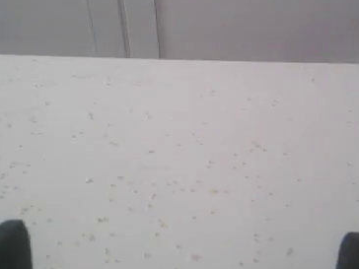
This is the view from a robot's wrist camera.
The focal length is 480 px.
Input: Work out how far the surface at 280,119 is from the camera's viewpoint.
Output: Its depth is about 0.352 m.
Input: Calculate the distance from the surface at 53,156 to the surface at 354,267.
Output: Best guess: 0.260 m.
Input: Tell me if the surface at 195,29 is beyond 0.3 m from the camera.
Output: Yes
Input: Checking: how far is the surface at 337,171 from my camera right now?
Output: 0.310 m or so.
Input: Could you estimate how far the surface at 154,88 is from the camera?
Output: 0.389 m, roughly.
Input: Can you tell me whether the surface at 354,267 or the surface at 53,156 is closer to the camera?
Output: That's the surface at 354,267.
